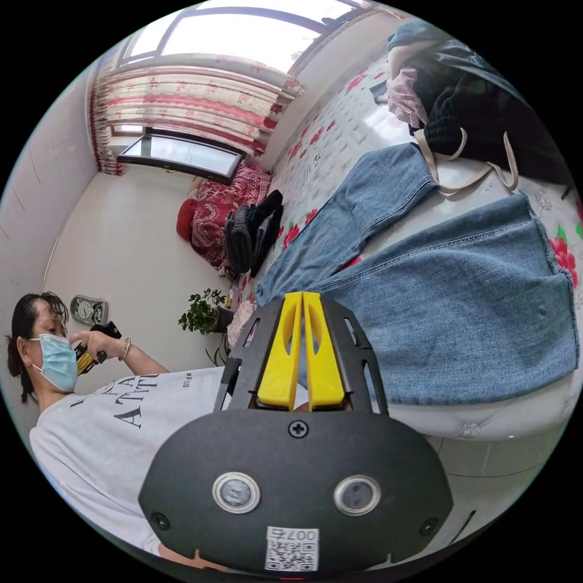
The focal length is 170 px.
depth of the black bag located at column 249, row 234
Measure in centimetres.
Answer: The camera is 95 centimeters from the black bag located at column 249, row 234.
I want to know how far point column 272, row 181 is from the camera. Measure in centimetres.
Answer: It's 162 centimeters away.
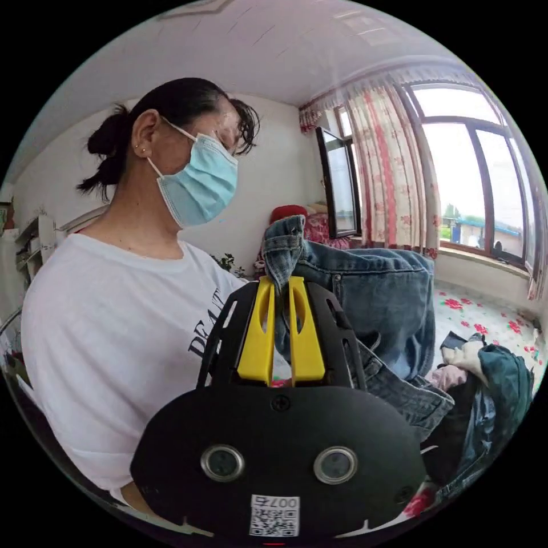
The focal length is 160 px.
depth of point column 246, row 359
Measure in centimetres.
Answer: The camera is 6 centimeters from point column 246, row 359.
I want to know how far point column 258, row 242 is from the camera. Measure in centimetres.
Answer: It's 207 centimeters away.
